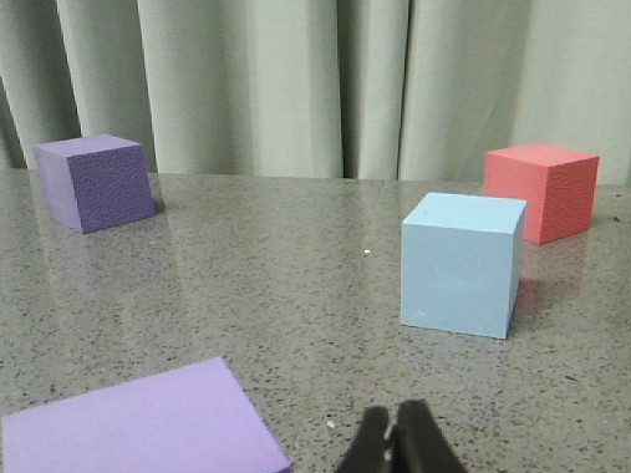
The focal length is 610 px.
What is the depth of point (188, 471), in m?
0.151
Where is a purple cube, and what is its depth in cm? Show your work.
Location: (95, 182)
Edges: (45, 192), (146, 169)
Apparent size = sqrt((146 - 45)**2 + (192 - 169)**2) = 104 px
Actual size ~ 8.0 cm
Depth = focal length * actual size / apparent size = 610 * 8.0 / 104 = 46.9 cm
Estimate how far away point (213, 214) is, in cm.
51.8
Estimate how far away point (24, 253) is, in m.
0.438
